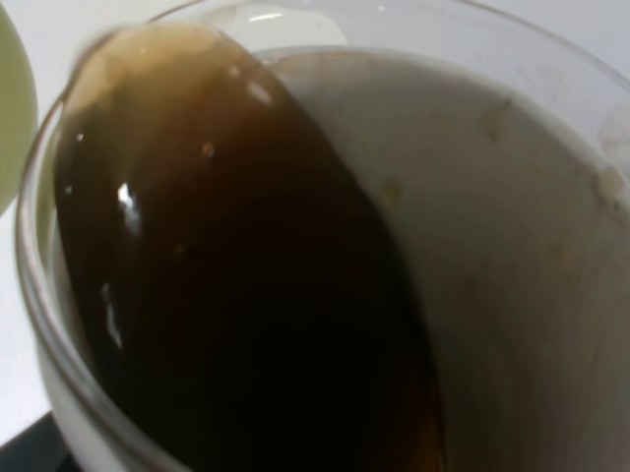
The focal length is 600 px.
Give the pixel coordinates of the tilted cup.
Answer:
(532,256)

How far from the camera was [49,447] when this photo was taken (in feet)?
0.28

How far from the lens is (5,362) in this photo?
21.2 cm

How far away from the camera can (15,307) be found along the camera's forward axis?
8.46 inches
